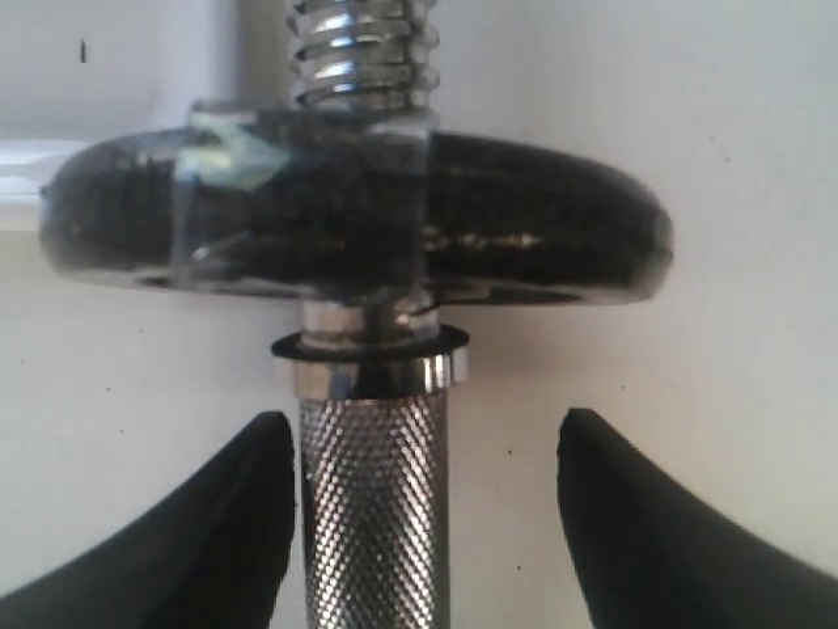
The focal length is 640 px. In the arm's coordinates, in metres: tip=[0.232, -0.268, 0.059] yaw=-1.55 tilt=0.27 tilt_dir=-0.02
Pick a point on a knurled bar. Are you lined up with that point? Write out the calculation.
Knurled bar: pixel (373, 511)
Where the gripper would land: (425, 457)
Offset right in the picture ≈ -0.008 m
Offset up in the picture ≈ -0.001 m
Picture right, in the arm's axes = (cos(yaw), sin(yaw)) = (cos(-1.55), sin(-1.55)) = (0.021, -1.000)
Picture up, in the arm's axes = (-sin(yaw), cos(yaw)) = (1.000, 0.021)
Move = offset right × picture right + offset up × picture up = -0.008 × (0.021, -1.000) + (-0.001) × (1.000, 0.021) = (-0.001, 0.008) m
New position = tip + move = (0.232, -0.268) + (-0.001, 0.008) = (0.231, -0.260) m
Length of the move = √((-0.001)² + 0.008²) = 0.008 m
Lined up (within 0.02 m)? 0.008 < 0.02, so yes
